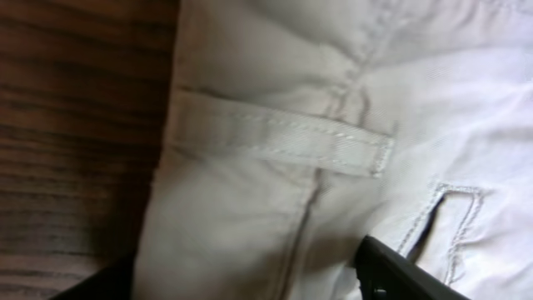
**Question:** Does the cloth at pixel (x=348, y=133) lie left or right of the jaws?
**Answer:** right

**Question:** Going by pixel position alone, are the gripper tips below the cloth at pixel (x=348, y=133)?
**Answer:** yes

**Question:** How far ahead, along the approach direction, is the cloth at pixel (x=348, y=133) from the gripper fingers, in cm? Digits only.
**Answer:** 0.7

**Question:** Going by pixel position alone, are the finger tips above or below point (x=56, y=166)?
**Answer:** below

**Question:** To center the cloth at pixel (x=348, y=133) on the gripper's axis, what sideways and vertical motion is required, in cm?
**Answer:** right 2.6; up 4.0

